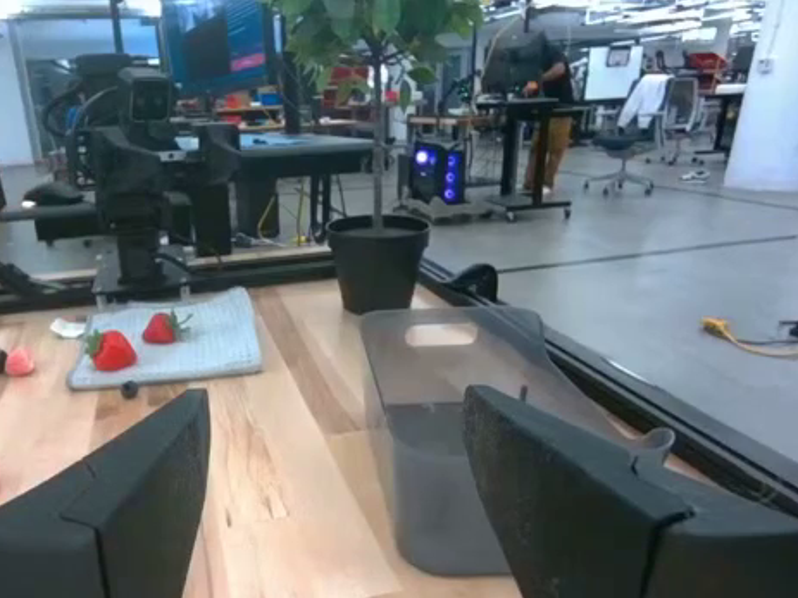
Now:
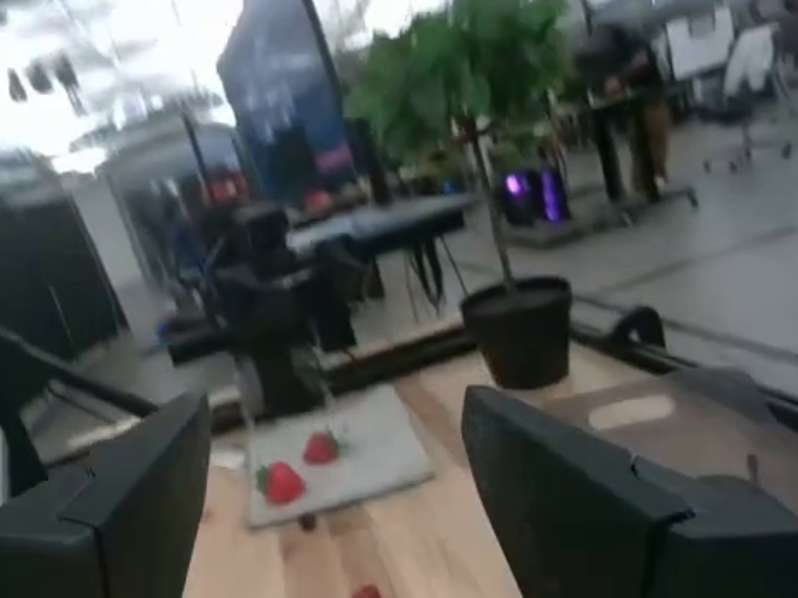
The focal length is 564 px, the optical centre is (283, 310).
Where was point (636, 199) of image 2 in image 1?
[523, 199]
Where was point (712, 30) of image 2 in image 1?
[624, 65]
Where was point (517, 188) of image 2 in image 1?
[425, 163]
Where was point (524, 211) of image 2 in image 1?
[426, 187]
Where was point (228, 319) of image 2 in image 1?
[92, 181]
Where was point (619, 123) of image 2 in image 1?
[527, 127]
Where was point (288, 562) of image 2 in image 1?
[100, 420]
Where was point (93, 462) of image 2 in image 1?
on the gripper
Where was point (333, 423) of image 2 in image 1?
[180, 309]
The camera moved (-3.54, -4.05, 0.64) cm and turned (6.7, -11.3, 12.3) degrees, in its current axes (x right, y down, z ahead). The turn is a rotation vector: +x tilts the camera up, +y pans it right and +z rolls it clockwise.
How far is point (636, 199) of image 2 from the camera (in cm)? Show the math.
Match in image 1: (523, 199)
Lens distortion: small
Without the rotation = (523, 199) rotated by (-6.7, 11.3, -12.3) degrees = (634, 193)
Shift in y = 193 - 199 = -6 px, too small to triangulate
Depth: about 445.7 cm
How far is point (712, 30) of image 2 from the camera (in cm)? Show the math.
Match in image 1: (624, 65)
Lens distortion: small
Without the rotation = (624, 65) rotated by (-6.7, 11.3, -12.3) degrees = (710, 28)
Shift in x = 710 - 712 = -2 px, too small to triangulate
Depth: about 435.1 cm
